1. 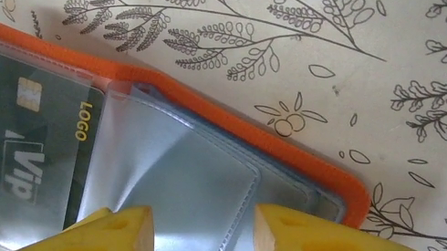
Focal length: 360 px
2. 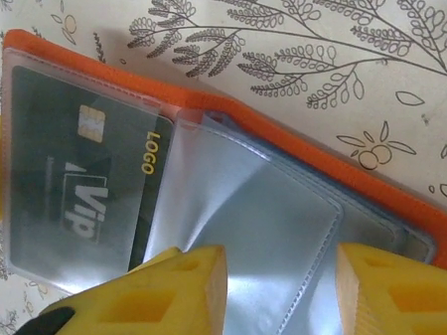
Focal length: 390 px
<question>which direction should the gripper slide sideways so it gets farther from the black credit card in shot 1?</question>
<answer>Right.</answer>
